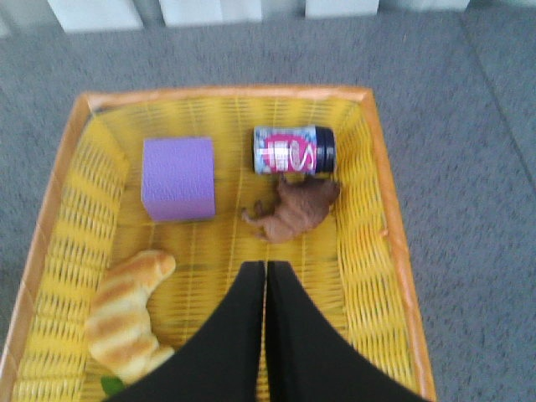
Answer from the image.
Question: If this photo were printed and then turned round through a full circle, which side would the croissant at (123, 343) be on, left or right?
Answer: left

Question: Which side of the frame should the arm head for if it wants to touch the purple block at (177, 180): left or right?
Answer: left

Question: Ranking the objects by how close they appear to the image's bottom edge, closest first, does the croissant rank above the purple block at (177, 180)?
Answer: yes

